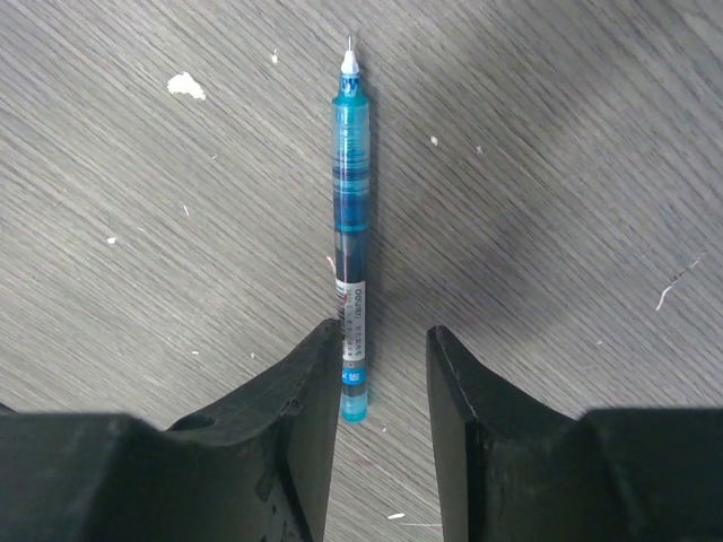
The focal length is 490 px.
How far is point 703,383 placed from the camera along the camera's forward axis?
0.465ft

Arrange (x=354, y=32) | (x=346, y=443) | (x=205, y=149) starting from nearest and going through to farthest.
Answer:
(x=354, y=32), (x=205, y=149), (x=346, y=443)

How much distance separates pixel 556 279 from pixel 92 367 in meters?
0.18

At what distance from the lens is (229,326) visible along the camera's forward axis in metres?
0.17

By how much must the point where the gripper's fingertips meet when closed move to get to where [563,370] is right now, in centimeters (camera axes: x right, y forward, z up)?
(5.8, 0.2, -1.2)

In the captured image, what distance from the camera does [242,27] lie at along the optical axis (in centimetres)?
12.2

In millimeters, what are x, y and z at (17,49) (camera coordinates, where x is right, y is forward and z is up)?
(-94, 139, 61)

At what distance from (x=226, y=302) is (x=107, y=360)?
0.07 metres

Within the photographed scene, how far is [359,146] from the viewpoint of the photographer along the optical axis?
0.401ft

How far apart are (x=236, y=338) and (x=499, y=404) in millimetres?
117

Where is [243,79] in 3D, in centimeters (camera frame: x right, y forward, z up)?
(-3.0, 12.9, 5.0)

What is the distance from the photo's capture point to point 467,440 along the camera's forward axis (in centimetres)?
6.6

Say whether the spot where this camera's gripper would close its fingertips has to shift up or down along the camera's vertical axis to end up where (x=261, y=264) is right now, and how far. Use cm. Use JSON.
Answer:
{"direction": "up", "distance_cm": 2.2}

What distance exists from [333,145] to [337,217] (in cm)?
1.9

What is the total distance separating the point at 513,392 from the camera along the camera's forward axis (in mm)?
89

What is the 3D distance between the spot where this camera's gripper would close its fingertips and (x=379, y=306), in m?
0.01

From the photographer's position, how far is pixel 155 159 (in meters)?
0.15

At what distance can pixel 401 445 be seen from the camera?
0.612 ft

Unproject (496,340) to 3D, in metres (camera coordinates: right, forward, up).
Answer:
(0.043, 0.152, -0.022)

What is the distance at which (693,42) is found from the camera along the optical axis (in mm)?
100

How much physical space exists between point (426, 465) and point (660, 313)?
0.10 metres

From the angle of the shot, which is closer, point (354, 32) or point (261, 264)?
point (354, 32)

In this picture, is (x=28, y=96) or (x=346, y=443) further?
(x=346, y=443)

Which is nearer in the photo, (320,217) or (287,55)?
(287,55)

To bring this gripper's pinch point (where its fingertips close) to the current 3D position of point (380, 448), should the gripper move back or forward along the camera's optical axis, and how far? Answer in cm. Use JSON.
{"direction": "forward", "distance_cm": 4.1}

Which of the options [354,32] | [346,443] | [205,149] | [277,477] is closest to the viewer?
[277,477]
